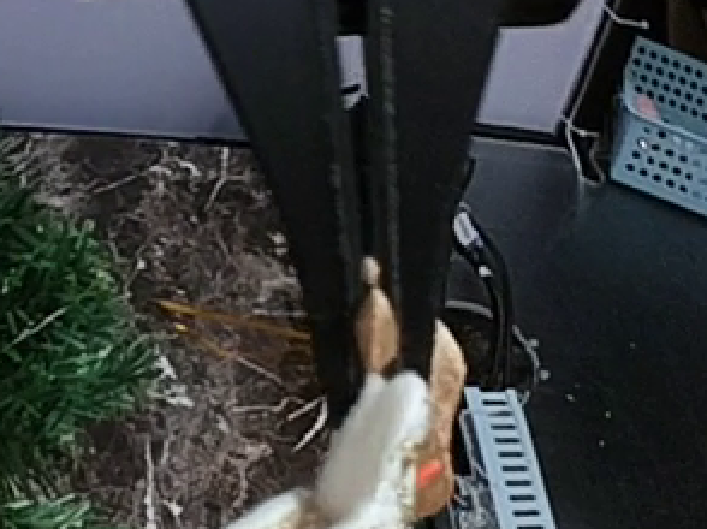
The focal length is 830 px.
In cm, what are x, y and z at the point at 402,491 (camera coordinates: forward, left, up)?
(10.8, -0.7, -3.0)

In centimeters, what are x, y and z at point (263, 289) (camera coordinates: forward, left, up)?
(58.2, 6.4, -1.8)

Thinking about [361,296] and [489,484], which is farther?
[489,484]

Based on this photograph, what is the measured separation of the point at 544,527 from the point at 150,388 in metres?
0.258

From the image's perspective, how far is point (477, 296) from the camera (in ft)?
2.033

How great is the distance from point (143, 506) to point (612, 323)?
1.285 ft

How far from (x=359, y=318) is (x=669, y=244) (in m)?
0.698

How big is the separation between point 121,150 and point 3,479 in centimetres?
47.6

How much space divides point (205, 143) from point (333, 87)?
2.026 feet

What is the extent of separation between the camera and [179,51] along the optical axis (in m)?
0.720

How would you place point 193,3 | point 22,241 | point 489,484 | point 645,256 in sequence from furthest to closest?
1. point 645,256
2. point 489,484
3. point 22,241
4. point 193,3

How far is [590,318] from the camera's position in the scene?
2.092 feet

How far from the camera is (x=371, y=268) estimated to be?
0.115 metres

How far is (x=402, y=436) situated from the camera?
0.360 feet

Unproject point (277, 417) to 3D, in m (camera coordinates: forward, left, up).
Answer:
(0.501, 0.046, -0.094)

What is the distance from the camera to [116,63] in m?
0.718

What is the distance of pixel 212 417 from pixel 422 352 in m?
0.391

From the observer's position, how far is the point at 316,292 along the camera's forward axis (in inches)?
4.53

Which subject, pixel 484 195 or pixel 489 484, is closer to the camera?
pixel 489 484

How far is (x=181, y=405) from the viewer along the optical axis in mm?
491

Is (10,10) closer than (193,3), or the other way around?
(193,3)

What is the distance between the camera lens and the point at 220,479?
0.458 meters

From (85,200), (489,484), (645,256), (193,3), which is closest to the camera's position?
(193,3)
